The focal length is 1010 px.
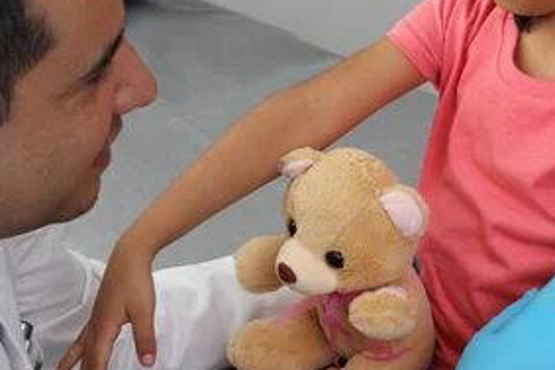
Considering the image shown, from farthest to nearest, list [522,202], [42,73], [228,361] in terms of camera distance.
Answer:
[228,361] → [522,202] → [42,73]

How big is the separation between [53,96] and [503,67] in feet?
1.48

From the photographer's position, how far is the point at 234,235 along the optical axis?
1.45m

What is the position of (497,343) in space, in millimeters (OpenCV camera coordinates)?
(189, 136, 884)

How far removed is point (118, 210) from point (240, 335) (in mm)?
467

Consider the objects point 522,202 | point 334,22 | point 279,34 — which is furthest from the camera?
point 334,22

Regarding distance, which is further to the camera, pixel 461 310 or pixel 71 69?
pixel 461 310

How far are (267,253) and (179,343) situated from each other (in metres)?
0.22

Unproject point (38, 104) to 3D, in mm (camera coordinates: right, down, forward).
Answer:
(-194, -65, 817)

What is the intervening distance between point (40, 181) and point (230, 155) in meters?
0.30

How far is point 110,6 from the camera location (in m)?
0.82

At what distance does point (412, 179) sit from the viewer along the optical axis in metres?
1.51

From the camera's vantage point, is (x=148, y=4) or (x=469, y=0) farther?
(x=148, y=4)

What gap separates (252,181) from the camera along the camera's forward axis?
1.13 metres

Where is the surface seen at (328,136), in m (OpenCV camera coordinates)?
(0.06, -0.06, 1.14)

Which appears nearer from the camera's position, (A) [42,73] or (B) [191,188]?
(A) [42,73]

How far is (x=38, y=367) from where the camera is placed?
1140mm

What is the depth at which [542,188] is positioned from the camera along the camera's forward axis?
3.14 feet

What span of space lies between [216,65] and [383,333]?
3.35ft

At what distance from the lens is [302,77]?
1.82m

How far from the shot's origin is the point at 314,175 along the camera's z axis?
37.5 inches

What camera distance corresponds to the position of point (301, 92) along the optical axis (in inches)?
44.6

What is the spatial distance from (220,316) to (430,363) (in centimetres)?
27
